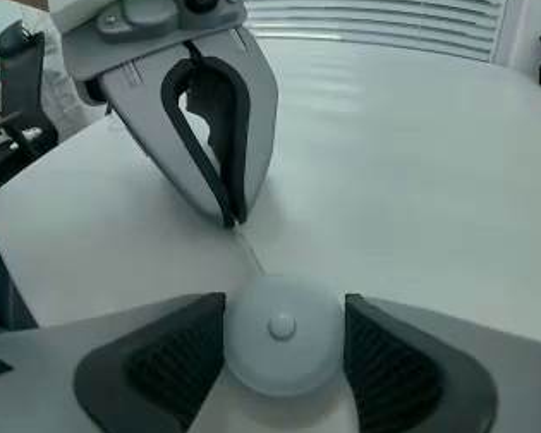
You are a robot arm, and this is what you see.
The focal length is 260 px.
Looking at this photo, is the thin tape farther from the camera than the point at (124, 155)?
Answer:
No.
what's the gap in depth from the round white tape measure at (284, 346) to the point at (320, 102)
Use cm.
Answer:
About 16.4 centimetres.
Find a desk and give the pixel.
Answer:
(454, 191)
